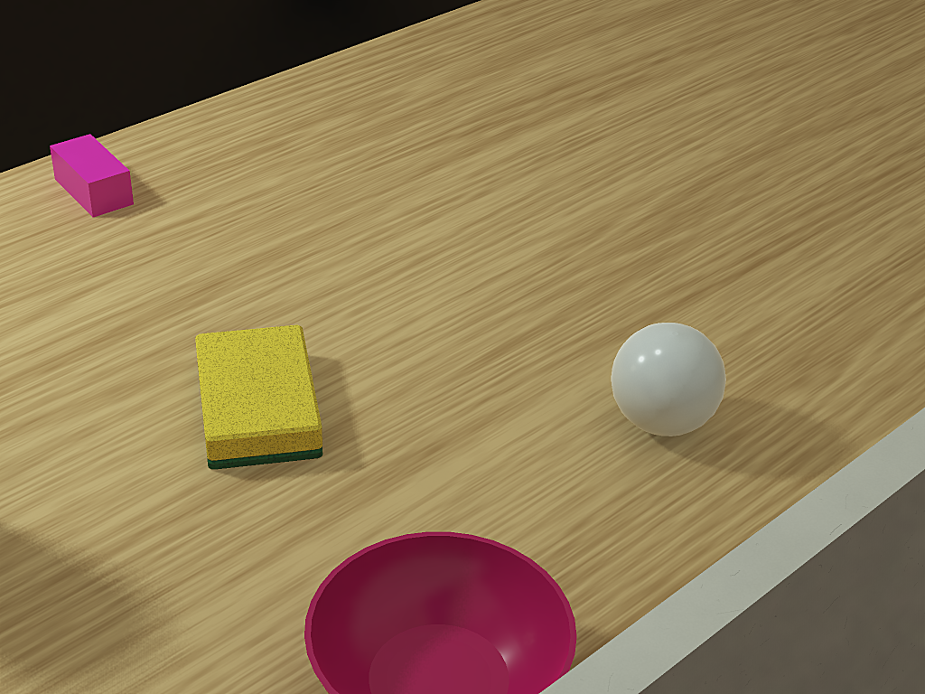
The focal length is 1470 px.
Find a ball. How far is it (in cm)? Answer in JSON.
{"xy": [668, 379], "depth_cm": 83.2}
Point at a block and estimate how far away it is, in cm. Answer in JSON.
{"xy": [91, 175], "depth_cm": 103.5}
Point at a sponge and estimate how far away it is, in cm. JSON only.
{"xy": [257, 398], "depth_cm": 85.3}
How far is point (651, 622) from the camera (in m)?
0.473
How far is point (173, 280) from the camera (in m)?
0.986
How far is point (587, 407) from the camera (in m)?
0.894
